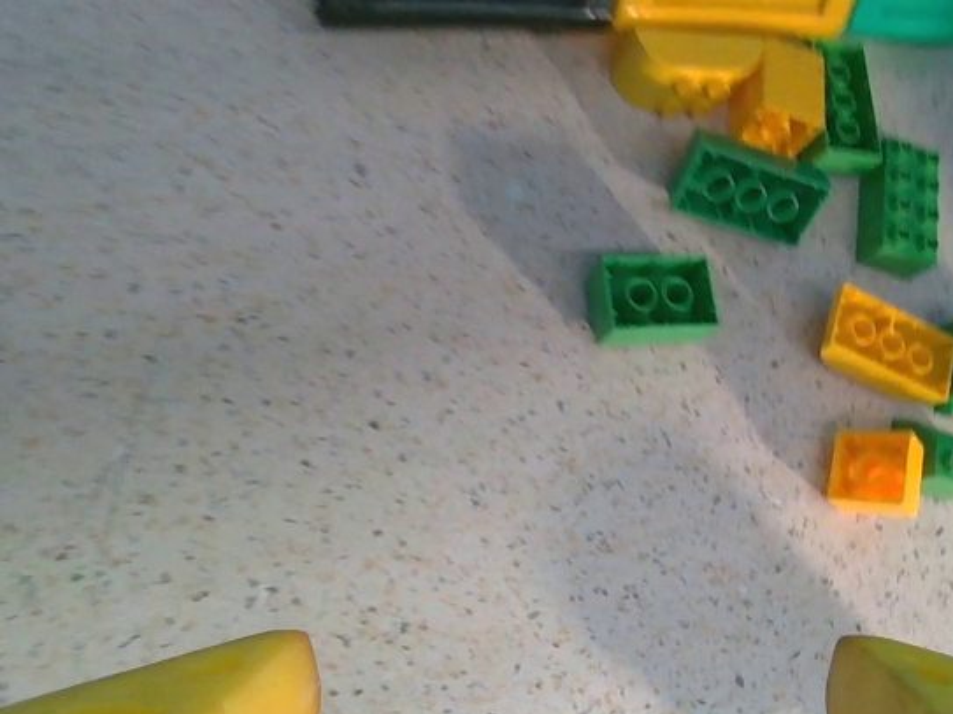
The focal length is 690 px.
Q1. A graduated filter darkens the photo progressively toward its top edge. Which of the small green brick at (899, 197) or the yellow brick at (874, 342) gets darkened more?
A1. the small green brick

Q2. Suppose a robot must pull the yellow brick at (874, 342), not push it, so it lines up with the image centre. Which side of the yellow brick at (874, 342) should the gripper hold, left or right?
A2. left

